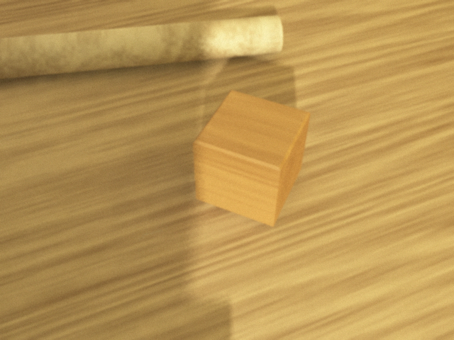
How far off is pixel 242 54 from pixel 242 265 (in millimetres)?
161

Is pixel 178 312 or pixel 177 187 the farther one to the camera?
pixel 177 187

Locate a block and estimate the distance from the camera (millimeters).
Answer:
[250, 156], 221 millimeters

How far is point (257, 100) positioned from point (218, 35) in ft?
0.31

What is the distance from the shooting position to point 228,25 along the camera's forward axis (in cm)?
32.6

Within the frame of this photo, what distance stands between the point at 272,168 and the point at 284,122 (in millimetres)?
29

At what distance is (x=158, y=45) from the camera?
0.32m

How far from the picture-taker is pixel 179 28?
1.056 feet

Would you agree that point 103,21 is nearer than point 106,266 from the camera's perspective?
No

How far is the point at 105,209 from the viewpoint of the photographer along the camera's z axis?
0.831 feet

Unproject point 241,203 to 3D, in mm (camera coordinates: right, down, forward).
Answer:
(7, 16, 244)

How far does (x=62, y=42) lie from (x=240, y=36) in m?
0.11

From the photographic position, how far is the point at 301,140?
242 mm

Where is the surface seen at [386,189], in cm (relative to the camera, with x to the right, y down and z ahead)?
(8.4, 1.0, 26.4)

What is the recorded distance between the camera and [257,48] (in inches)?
13.07

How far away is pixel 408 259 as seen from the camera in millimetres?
235

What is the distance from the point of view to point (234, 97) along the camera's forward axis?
0.814 ft

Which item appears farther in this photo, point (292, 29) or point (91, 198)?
point (292, 29)
